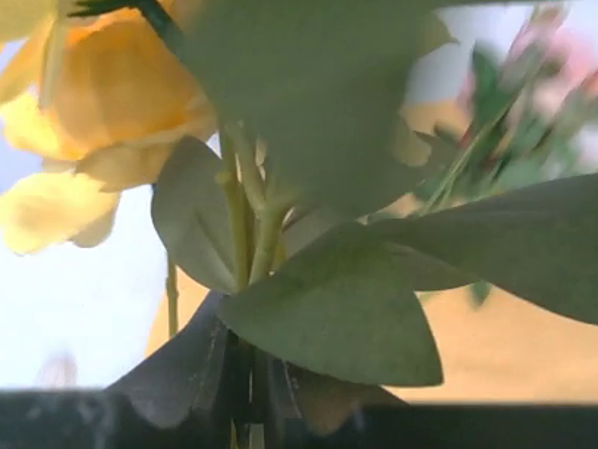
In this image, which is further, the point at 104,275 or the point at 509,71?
the point at 104,275

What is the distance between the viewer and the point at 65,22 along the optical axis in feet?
0.32

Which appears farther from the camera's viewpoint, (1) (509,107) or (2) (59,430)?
(1) (509,107)

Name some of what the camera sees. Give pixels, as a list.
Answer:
- stems (249, 235)

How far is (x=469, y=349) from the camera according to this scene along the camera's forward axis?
1.693ft

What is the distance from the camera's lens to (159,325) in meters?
0.70

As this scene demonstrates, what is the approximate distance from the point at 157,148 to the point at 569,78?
52.7cm

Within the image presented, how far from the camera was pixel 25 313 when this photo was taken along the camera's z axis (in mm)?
832

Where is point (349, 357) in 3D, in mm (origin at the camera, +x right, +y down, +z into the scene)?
(8, 22, 94)

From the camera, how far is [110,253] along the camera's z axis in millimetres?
799

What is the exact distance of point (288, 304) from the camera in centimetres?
10.2

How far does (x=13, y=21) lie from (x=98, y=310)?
0.72 m

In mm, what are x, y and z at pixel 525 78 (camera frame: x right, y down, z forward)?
(217, -140, 566)

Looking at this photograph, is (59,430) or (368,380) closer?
(59,430)

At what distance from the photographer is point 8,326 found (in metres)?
0.84

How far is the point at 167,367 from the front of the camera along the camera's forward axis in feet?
0.29

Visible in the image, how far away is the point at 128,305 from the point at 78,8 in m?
0.68

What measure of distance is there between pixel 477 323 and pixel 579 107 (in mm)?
215
